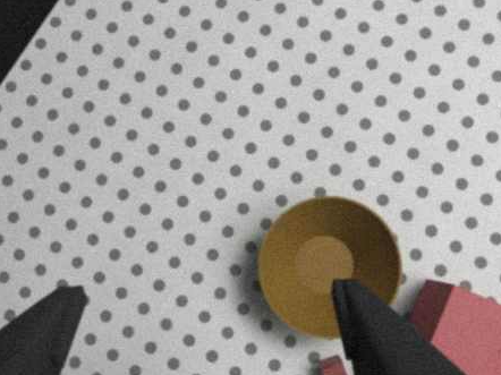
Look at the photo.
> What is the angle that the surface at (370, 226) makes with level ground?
58°
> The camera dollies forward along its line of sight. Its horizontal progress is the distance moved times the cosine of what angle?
82°
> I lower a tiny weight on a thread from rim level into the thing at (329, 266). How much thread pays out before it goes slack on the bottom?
4 centimetres
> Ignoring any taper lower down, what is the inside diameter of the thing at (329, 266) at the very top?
9 centimetres
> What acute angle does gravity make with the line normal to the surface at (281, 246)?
57°
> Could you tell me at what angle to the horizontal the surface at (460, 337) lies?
0°
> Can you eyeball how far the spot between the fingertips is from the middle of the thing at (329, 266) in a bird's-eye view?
5 centimetres
